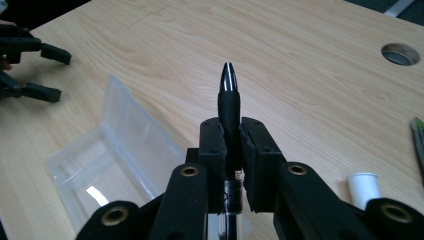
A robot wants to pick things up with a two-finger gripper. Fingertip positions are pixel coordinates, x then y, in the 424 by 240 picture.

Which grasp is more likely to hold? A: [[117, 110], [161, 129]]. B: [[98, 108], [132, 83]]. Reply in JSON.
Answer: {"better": "B", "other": "slips"}

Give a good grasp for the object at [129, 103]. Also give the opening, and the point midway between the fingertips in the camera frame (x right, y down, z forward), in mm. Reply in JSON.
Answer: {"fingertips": [[110, 132], [155, 97]], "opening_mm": 67, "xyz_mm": [-93, -6, 262]}

